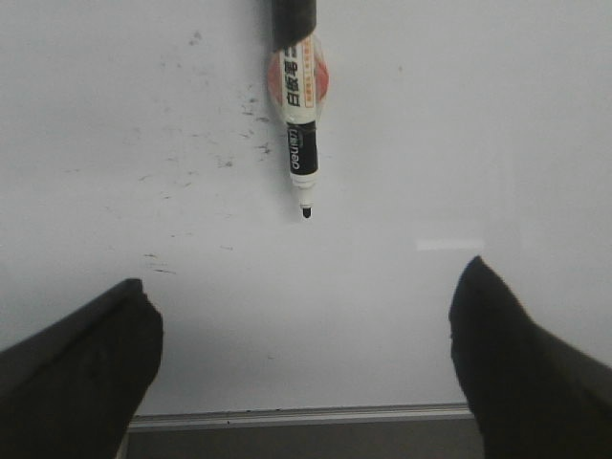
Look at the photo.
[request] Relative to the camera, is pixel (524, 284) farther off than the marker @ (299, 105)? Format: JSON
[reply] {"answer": true}
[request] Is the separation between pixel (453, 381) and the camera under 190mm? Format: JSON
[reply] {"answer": false}
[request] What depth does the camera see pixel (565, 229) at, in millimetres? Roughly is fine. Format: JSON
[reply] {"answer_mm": 283}
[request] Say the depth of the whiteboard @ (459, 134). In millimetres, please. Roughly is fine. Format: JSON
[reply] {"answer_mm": 254}
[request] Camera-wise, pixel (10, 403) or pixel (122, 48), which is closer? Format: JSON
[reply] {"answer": "pixel (10, 403)"}
